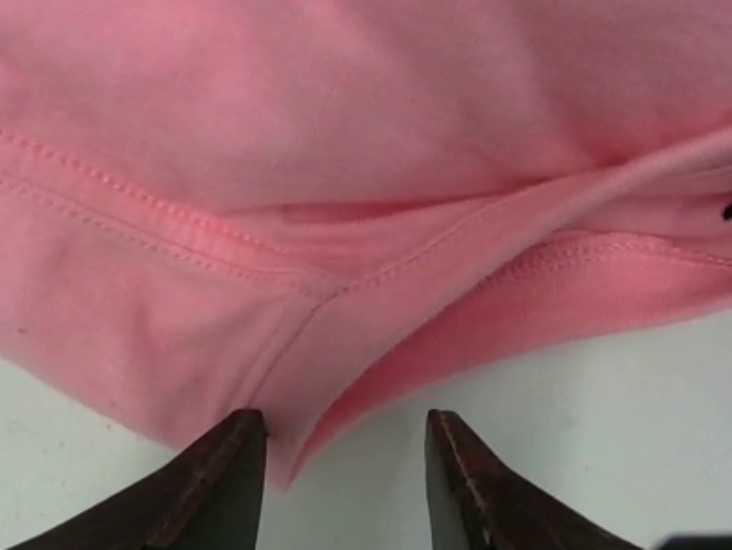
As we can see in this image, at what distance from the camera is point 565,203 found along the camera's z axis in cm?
12.7

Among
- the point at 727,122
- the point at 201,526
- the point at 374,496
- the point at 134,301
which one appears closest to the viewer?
the point at 201,526

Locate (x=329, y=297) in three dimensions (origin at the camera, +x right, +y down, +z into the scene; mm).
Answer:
(-7, 4, 140)

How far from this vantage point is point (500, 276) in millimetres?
141

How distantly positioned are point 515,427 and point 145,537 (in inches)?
3.90

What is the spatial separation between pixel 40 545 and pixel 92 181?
7.5 centimetres

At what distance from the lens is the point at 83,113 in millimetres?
129

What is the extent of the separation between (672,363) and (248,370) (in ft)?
0.294

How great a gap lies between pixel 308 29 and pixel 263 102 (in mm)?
14

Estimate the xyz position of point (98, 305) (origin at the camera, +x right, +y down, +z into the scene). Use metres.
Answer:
(-0.052, 0.006, 0.142)

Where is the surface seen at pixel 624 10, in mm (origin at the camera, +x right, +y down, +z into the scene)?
(37, -38, 110)

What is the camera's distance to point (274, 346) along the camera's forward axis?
0.468ft

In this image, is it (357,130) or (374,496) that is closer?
(357,130)

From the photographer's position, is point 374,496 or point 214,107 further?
point 374,496

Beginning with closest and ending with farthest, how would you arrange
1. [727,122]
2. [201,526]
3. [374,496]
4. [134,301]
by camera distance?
[201,526] < [727,122] < [134,301] < [374,496]

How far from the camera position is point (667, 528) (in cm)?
16.3

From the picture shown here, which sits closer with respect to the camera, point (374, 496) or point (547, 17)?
point (547, 17)

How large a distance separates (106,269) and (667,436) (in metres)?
0.123

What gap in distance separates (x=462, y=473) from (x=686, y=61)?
0.071 meters

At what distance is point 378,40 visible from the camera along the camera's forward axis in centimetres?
11.7

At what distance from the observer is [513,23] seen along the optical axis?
113mm

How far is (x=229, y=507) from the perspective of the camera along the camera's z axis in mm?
113

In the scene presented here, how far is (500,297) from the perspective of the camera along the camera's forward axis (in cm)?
14.3
